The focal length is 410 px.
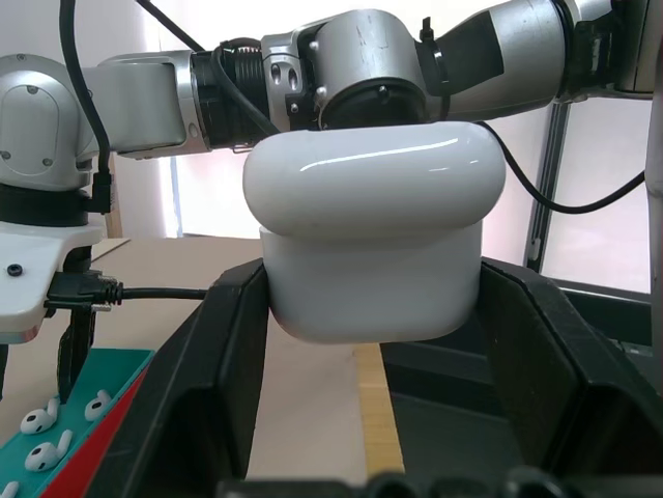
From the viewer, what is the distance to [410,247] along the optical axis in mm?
85

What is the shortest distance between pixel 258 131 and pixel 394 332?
0.19 m

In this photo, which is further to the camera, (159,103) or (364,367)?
(364,367)

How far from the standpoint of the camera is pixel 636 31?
0.22m

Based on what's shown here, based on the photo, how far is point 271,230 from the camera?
8.2 centimetres

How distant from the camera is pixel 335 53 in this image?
0.718 feet

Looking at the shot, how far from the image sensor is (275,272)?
9.1 cm

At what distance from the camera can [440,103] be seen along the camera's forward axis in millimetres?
250

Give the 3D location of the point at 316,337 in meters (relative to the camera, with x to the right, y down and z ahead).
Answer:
(-0.004, 0.020, 0.094)

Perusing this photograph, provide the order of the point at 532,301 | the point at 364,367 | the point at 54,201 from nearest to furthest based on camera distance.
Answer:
1. the point at 532,301
2. the point at 54,201
3. the point at 364,367

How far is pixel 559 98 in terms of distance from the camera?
0.26 metres

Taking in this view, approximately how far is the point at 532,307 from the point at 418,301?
0.082 ft

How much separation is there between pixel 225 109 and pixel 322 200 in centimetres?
18.8

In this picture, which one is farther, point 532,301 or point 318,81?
point 318,81

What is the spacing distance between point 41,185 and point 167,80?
8.6cm

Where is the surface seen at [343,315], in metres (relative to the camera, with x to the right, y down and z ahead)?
(0.003, 0.015, 0.091)

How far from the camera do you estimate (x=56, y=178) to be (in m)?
0.21
